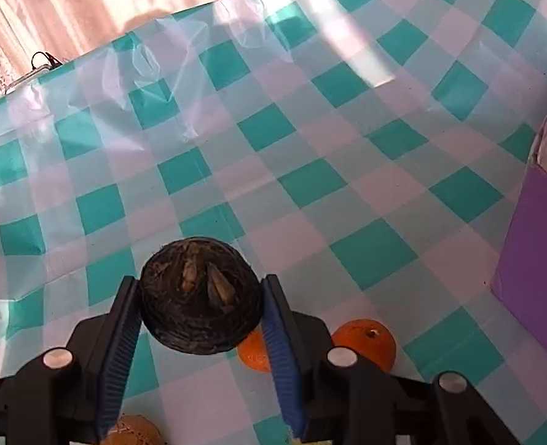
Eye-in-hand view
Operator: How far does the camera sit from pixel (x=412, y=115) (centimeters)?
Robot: 42.2 centimeters
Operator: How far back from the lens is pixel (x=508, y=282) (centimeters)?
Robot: 23.0 centimeters
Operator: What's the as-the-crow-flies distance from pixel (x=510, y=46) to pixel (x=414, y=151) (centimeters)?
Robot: 17.4 centimeters
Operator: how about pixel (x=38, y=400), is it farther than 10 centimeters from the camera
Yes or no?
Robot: No
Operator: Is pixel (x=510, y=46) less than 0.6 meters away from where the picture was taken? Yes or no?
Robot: Yes
